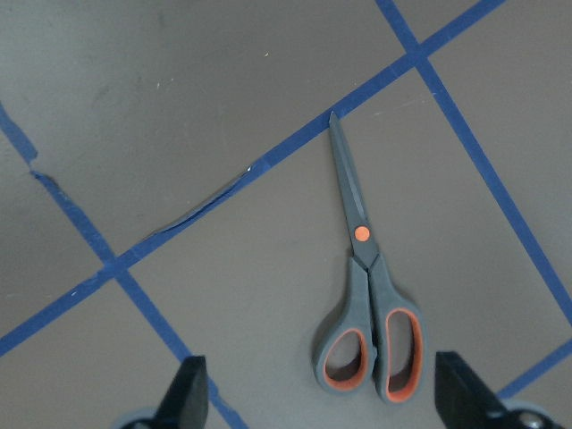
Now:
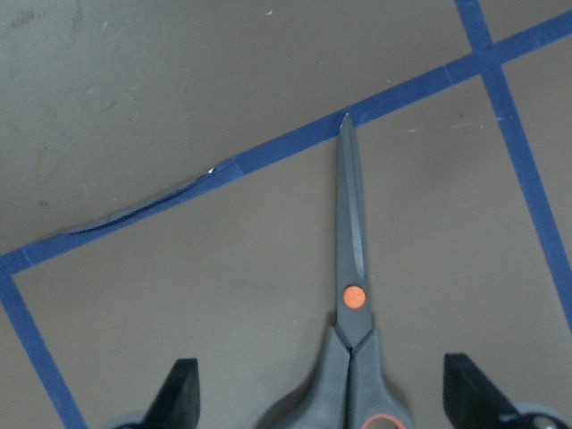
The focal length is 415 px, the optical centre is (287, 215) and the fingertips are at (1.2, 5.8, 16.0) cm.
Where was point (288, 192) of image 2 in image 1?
[303, 172]
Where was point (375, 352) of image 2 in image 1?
[384, 268]
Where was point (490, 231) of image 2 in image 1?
[444, 171]
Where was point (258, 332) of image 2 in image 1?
[302, 272]
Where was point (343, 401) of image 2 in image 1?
[369, 305]
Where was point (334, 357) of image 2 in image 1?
[357, 276]
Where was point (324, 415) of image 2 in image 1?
[359, 316]
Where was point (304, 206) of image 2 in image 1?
[315, 179]
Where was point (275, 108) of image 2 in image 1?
[283, 117]
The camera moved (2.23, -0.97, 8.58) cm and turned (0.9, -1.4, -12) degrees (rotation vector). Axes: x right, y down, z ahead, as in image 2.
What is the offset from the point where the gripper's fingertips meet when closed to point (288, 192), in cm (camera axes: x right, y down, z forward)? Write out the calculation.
Match in image 1: (303, 172)
Lens distortion: small
Corrected for the turn = (303, 172) rotated by (-0.9, 1.4, 12) degrees = (321, 184)
Disparity in x = 321 - 288 = 33 px
Pixels from centre = 321 - 287 = 34 px
Depth = (focal length × move right - pixels from centre × move ahead) / disparity = (415 × 2.23 - 34 × 8.58) / 33 = (925.45 - 291.72) / 33 = 633.73 / 33 = 19.2 cm
Right of the camera = (x - centre x) × depth / focal length = (288 - 287) × 19.2 / 415 = 0.0 cm
Down from the camera = (y - centre y) × depth / focal length = (192 - 215) × 19.2 / 415 = -1.1 cm
Offset = (right, down, depth) - fingertips = (0.0, -1.1, 19.2) - (1.2, 5.8, 16.0) = (-1.2, -6.9, 3.2) cm
Between the fingers? no
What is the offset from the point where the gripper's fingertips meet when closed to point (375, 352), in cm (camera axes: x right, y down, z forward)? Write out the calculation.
Match in image 1: (384, 268)
Lens distortion: small
Corrected for the turn = (384, 268) rotated by (-0.9, 1.4, 12) degrees = (381, 295)
Disparity in y = 295 - 352 = -57 px
Pixels from centre = 295 - 215 = 80 px
Depth = (focal length × move down - pixels from centre × move ahead) / disparity = (415 × (-0.97) - 80 × 8.58) / (-57) = (-402.55 - 686.4) / (-57) = -1088.95 / (-57) = 19.1 cm
Right of the camera = (x - centre x) × depth / focal length = (375 - 287) × 19.1 / 415 = 4.1 cm
Down from the camera = (y - centre y) × depth / focal length = (352 - 215) × 19.1 / 415 = 6.3 cm
Offset = (right, down, depth) - fingertips = (4.1, 6.3, 19.1) - (1.2, 5.8, 16.0) = (2.9, 0.5, 3.1) cm
Between the fingers? no
